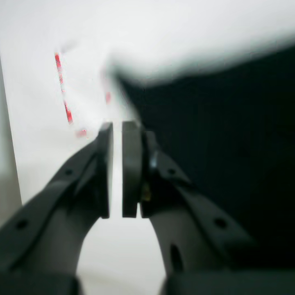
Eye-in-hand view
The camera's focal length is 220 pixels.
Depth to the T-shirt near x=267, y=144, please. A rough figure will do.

Approx. 23 centimetres

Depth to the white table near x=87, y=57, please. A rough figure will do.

Approx. 34 centimetres

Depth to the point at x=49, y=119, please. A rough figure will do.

Approx. 37 centimetres

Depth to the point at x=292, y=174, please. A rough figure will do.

Approx. 22 centimetres

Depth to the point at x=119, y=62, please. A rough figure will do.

Approx. 32 centimetres

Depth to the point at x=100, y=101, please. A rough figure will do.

Approx. 33 centimetres

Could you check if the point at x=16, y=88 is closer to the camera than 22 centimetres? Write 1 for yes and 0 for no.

0

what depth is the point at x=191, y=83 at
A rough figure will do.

Approx. 27 centimetres

